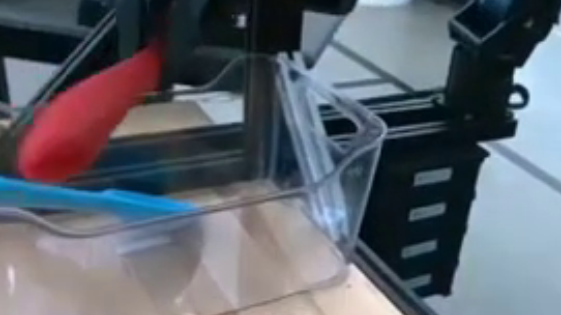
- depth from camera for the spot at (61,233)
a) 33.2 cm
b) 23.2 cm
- a
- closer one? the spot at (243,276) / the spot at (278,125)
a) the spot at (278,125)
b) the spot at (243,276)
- b
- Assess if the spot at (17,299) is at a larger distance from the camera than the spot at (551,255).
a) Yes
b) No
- b
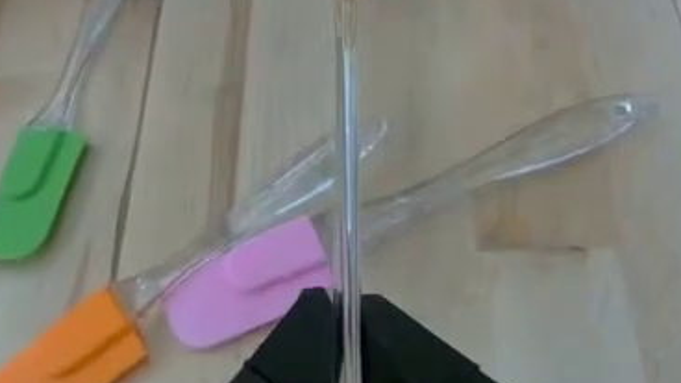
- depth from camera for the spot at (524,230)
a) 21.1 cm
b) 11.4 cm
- a
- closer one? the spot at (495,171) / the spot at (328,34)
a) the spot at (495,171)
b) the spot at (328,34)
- a
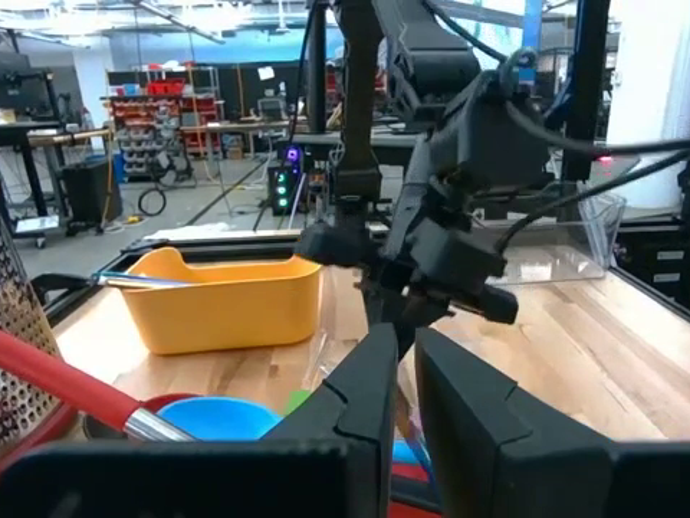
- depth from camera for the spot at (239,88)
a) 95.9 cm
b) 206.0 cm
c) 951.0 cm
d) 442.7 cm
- d
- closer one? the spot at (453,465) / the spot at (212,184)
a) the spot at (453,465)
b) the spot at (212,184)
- a
